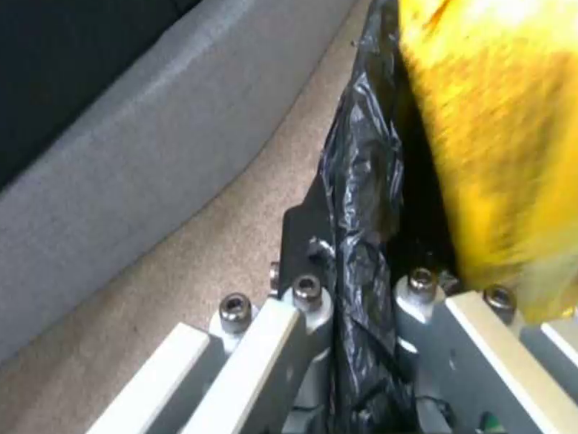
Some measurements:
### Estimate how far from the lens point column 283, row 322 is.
0.086 m

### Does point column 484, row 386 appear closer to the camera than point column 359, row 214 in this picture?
yes

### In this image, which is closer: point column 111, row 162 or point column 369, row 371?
point column 369, row 371

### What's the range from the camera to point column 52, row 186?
0.313 m

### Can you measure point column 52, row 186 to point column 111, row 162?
0.052 m

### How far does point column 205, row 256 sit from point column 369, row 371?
0.383 m

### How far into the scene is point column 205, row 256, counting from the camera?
0.455 m

